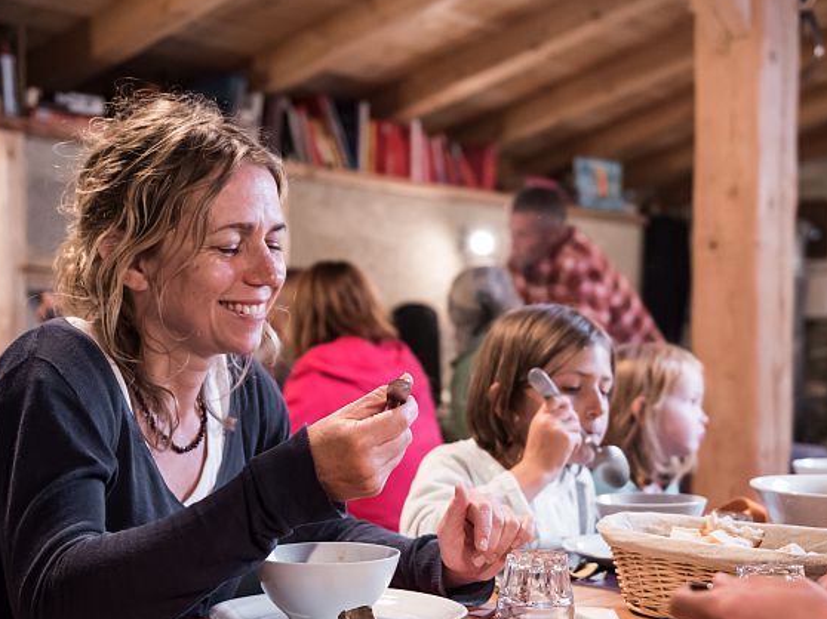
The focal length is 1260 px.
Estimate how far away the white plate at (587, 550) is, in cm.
193.8
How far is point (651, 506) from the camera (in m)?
2.00
